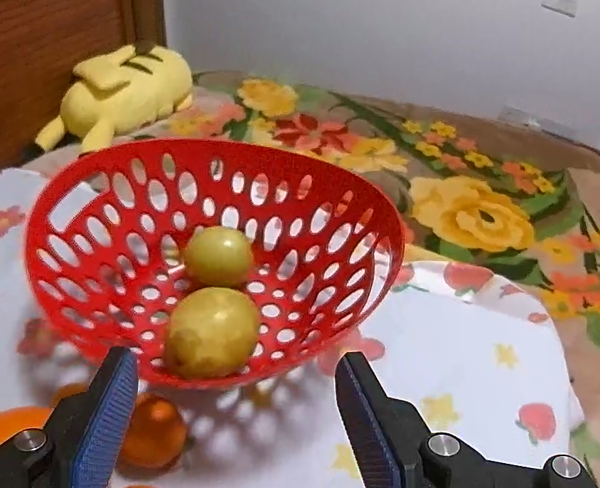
The floral blanket at pixel column 476, row 199 and the spot at column 212, row 398 sit about 87.4 cm from each other.
The floral blanket at pixel column 476, row 199 appears at a camera distance of 97.9 cm.
Looking at the spot at column 431, row 215 and the spot at column 216, row 61, the one further back is the spot at column 216, row 61.
When the spot at column 212, row 398 and the spot at column 90, row 19 are compared by camera distance, the farther is the spot at column 90, row 19.
Depth comparison of the spot at column 39, row 402 and the spot at column 133, row 102: the farther is the spot at column 133, row 102.
Looking through the camera, the spot at column 315, row 227 is about 35.9 cm away.
